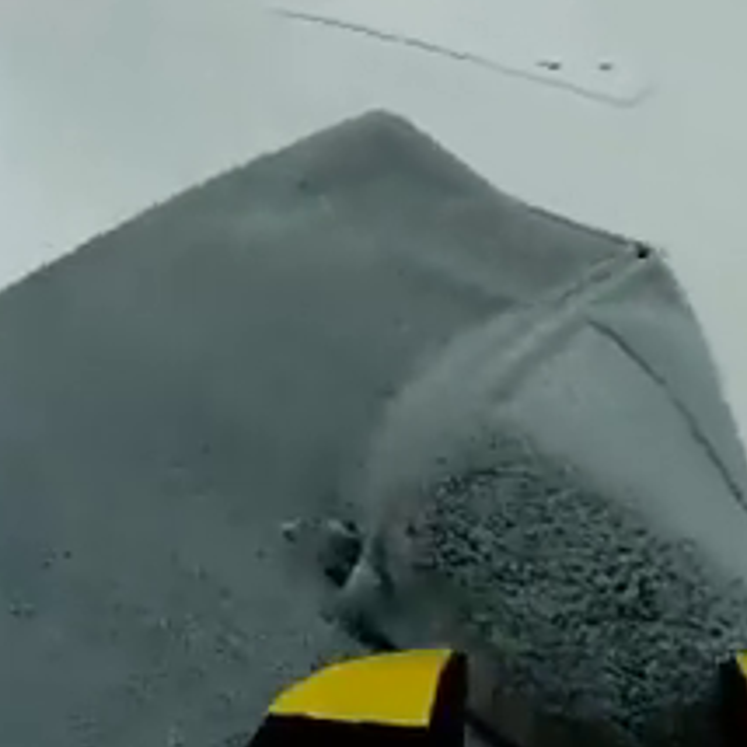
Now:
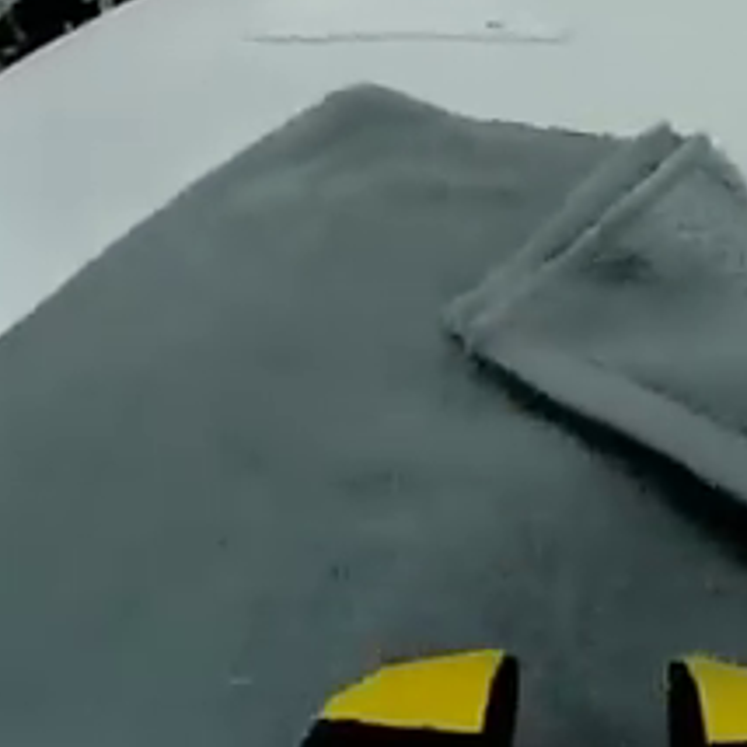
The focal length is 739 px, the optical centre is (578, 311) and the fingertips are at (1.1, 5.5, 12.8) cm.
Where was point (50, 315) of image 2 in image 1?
[2, 311]
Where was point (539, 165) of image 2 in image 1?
[541, 271]
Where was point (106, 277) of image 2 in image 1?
[65, 283]
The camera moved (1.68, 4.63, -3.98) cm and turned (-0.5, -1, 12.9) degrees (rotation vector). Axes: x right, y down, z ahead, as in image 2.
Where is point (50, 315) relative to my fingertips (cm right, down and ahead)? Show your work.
Match in image 1: (2, 311)
Lens distortion: too large to triangulate
Estimated depth ≈ 25.3 cm
Right of the camera ≈ -22.2 cm
Down from the camera ≈ 0.2 cm
Offset = (right, down, depth) - fingertips = (-22.2, 0.2, 25.3) - (1.1, 5.5, 12.8) = (-23.3, -5.3, 12.5) cm
If I closed now, would that point be between the fingertips? no
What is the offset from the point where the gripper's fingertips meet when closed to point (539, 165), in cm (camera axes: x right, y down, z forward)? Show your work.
Match in image 1: (541, 271)
Lens distortion: small
With the camera's turn undone = (541, 271) rotated by (0.5, 1, -12.9) degrees = (545, 272)
Disparity in y = 272 - 165 = 107 px
Pixels from centre = 272 - 311 = -39 px
Depth = (focal length · move down - pixels from centre · move ahead) / disparity = (739 · 4.63 - (-39) · (-3.98)) / 107 = (3421.57 - 155.22) / 107 = 3266.35 / 107 = 30.5 cm
Right of the camera = (x - centre x) · depth / focal length = (539 - 578) · 30.5 / 739 = -1.6 cm
Down from the camera = (y - centre y) · depth / focal length = (165 - 311) · 30.5 / 739 = -6.0 cm
Offset = (right, down, depth) - fingertips = (-1.6, -6.0, 30.5) - (1.1, 5.5, 12.8) = (-2.7, -11.5, 17.7) cm
If I closed now, would that point be between the fingertips? no
